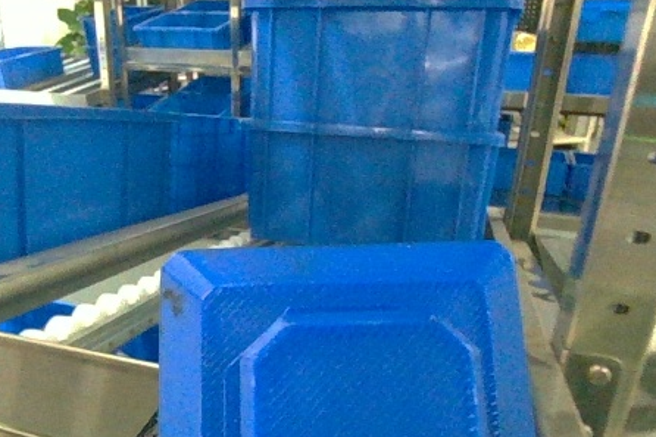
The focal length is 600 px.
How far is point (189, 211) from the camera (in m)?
0.948
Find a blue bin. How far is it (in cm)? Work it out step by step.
Pixel: (416, 62)
Edge pixels: (253, 64), (505, 64)
Size in the image = 505 - 253 = 252 px
Real size ≈ 33.2 cm
Distance = focal length · real size / size in the image = 600 · 33.2 / 252 = 79.0 cm
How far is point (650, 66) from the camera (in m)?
0.338
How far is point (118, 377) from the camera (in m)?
0.403
